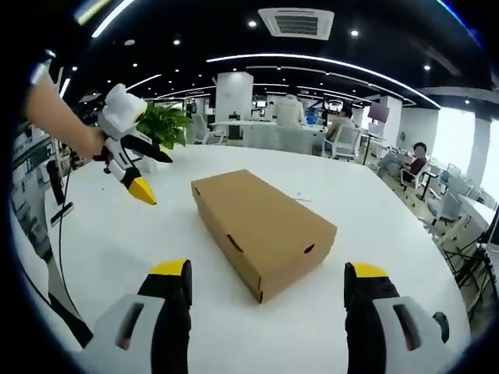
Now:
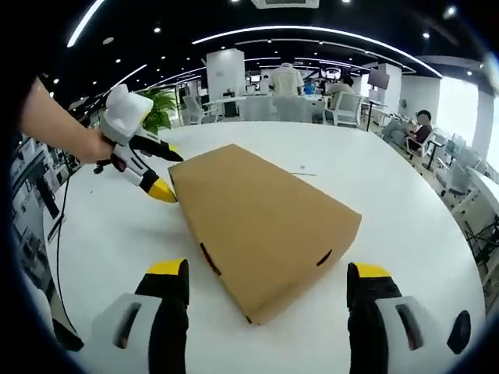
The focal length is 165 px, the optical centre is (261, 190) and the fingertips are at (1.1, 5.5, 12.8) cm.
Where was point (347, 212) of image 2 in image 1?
[325, 224]
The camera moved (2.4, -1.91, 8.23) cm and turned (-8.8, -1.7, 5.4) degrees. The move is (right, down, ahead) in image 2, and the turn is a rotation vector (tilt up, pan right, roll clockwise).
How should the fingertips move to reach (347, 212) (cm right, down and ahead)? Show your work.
In image 1: (325, 224)
Lens distortion: small
Without the rotation = (325, 224) rotated by (8.8, 1.7, -5.4) degrees = (331, 192)
Shift in y = 192 - 212 = -20 px
Pixels from centre = 192 - 190 = 2 px
Depth = (focal length * move down - pixels from centre * move ahead) / shift = (165 * (-1.91) - 2 * 8.23) / (-20) = (-315.15 - 16.46) / (-20) = -331.61 / (-20) = 16.6 cm
Right of the camera: about 9.6 cm
Down from the camera: about 2.5 cm
From the fingertips = (right, down, depth) - fingertips = (9.6, 2.5, 16.6) - (1.1, 5.5, 12.8) = (8.5, -3.0, 3.8) cm
Between the fingers? no
